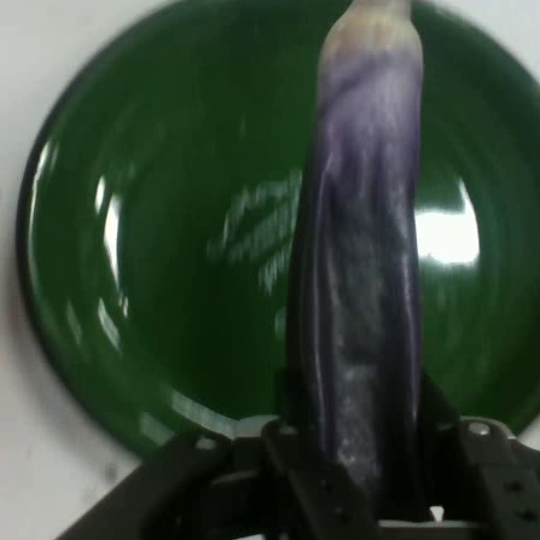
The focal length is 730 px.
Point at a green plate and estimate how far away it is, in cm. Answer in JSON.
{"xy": [162, 179], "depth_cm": 30.6}
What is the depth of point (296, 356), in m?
0.165
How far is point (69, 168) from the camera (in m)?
0.285
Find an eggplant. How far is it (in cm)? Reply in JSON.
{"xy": [353, 303], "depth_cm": 16.0}
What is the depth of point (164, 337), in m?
0.295
